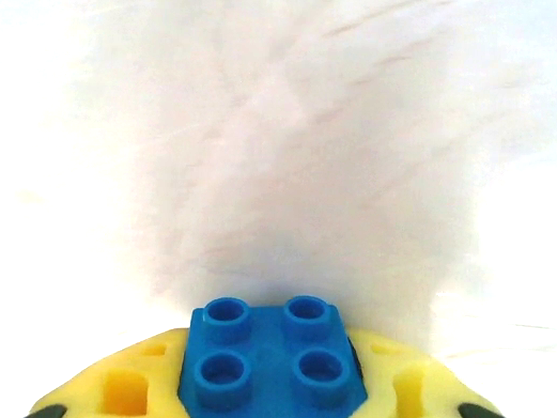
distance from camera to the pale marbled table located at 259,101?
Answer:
Roughly 78 mm.
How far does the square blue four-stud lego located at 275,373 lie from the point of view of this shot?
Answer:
Roughly 74 mm.
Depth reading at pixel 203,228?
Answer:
Roughly 91 mm.
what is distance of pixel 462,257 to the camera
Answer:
Roughly 84 mm.
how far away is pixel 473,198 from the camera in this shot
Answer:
Roughly 79 mm.
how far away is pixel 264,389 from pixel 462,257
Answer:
Roughly 45 mm.
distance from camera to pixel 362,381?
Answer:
Roughly 73 mm.
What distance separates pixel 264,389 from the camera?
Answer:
Roughly 73 mm.
